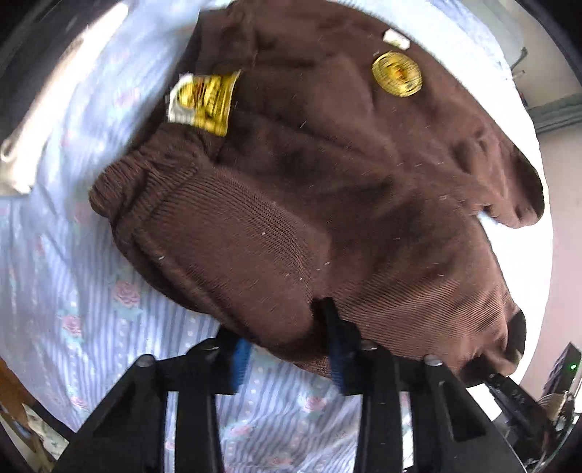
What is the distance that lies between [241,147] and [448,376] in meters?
0.139

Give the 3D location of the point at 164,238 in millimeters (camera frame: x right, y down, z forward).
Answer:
(-45, -3, 72)

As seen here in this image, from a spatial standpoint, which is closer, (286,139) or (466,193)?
(286,139)

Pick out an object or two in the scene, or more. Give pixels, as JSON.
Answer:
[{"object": "gold round badge", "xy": [396, 74]}, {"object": "yellow tag", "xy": [204, 102]}]

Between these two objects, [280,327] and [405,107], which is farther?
[405,107]

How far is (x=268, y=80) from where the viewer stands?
9.9 cm

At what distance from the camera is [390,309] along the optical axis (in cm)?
11.3

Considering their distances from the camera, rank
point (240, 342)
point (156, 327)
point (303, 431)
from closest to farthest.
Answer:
point (240, 342) < point (156, 327) < point (303, 431)

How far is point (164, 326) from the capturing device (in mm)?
111

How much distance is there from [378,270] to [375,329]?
0.034 meters

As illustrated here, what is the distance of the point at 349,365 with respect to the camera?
70 mm

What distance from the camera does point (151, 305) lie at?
109 mm

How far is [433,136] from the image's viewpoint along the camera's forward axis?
0.130 m

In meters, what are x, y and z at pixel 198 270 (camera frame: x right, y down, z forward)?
(-0.032, 0.008, 0.075)

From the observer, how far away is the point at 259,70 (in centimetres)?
9.8

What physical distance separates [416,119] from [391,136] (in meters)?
0.033

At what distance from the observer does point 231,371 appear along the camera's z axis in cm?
7.0

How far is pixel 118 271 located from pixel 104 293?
20mm
